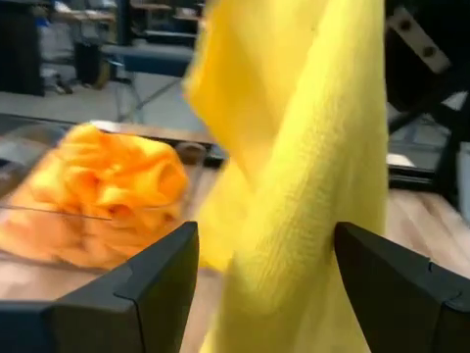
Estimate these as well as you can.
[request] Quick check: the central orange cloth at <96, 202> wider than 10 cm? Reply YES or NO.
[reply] YES
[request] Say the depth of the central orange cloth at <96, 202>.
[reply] approximately 30.2 cm
